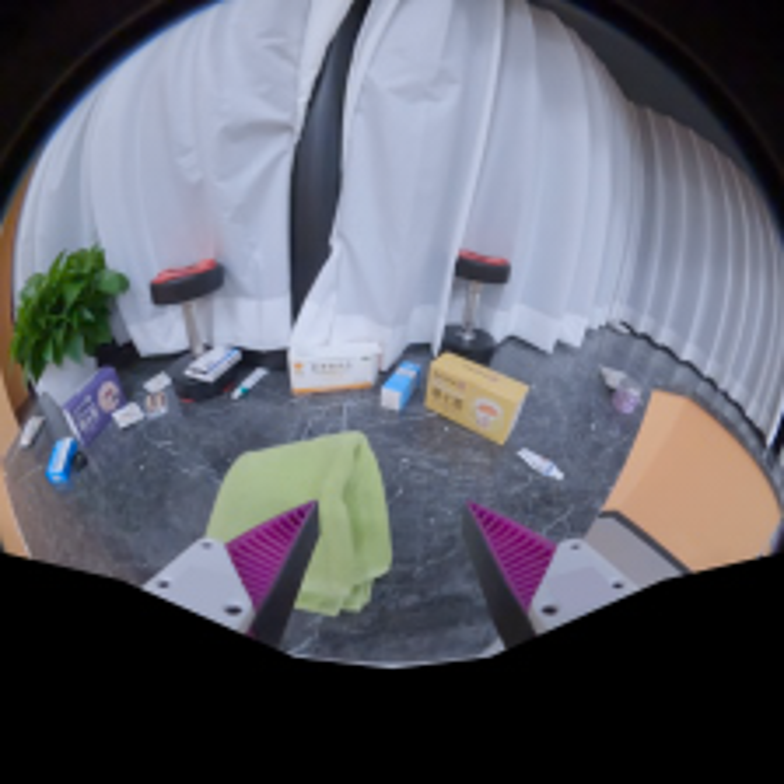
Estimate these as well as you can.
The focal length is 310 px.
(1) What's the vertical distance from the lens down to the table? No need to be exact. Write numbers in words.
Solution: Three hundred fifty millimetres.
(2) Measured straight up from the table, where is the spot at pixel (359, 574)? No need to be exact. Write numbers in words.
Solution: Twenty-four millimetres.
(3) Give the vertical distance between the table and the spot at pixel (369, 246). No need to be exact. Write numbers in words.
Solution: Two hundred seventy-six millimetres.
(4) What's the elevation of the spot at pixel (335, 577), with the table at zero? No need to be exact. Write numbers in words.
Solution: Twenty-six millimetres.
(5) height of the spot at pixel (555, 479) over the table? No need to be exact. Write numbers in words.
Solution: Zero millimetres.
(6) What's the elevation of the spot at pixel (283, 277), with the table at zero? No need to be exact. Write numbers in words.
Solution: Two hundred seventeen millimetres.
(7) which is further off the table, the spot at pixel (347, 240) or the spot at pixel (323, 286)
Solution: The spot at pixel (347, 240).
